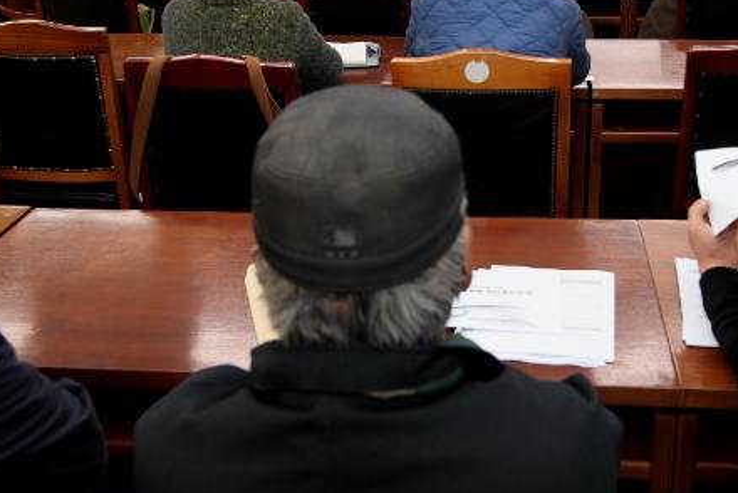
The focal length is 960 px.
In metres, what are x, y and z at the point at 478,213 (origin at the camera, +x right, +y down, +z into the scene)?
(0.25, -0.08, 2.18)

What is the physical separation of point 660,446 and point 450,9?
1.41 metres

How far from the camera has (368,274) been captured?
797 mm

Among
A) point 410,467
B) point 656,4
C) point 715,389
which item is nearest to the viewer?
point 410,467

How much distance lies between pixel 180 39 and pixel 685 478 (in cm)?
154

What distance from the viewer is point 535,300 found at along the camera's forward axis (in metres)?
1.44

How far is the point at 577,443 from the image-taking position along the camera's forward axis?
0.80m

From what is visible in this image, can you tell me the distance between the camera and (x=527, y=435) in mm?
784

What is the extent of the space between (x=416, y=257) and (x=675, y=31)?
2866 mm

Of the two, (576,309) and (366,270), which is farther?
(576,309)

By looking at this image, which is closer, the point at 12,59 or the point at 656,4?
the point at 12,59

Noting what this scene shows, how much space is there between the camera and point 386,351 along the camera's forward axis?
806 mm

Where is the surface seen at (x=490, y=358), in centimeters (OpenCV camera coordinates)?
(10, 9, 82)

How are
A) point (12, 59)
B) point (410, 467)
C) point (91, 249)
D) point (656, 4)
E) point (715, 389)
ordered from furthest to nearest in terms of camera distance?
point (656, 4) → point (12, 59) → point (91, 249) → point (715, 389) → point (410, 467)

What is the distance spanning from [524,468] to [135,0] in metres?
3.47

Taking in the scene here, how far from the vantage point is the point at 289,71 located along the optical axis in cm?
198

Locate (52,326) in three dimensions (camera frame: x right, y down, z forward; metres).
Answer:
(-0.47, 0.12, 1.47)

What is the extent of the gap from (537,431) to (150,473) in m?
0.33

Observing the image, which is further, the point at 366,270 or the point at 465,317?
the point at 465,317

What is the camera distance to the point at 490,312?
1416 millimetres

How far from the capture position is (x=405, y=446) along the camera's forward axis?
766 millimetres

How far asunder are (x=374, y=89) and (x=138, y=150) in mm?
1350

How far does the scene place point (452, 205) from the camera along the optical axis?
0.84 metres
